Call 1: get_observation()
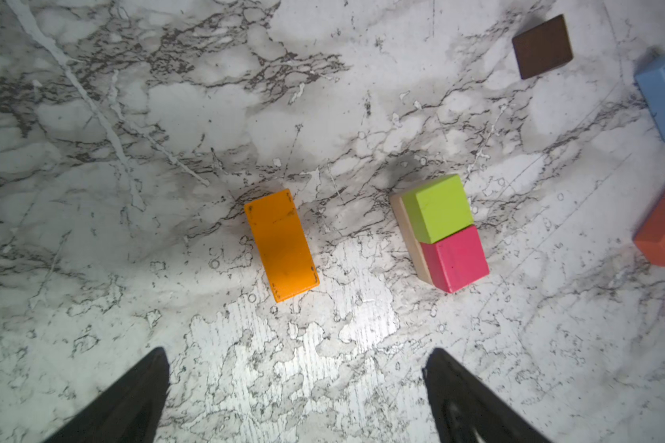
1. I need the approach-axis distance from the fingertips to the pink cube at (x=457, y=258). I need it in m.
0.066 metres.
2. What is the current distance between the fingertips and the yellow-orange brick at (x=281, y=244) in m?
It's 0.071 metres.
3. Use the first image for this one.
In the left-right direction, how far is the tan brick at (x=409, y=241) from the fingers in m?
My estimate is 0.077 metres to the right.
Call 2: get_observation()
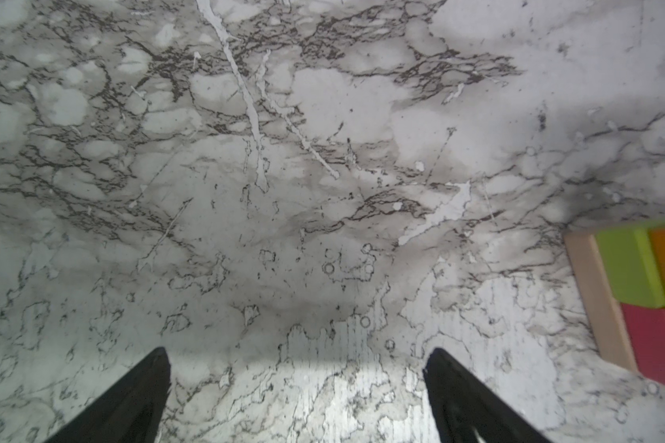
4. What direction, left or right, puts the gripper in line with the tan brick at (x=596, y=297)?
Should be right.
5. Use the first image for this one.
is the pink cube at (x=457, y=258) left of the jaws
Nope.
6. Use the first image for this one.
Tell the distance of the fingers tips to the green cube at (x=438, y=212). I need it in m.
Roughly 0.113 metres.
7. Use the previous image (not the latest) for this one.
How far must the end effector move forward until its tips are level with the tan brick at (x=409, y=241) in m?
The tan brick at (x=409, y=241): 0.088 metres.
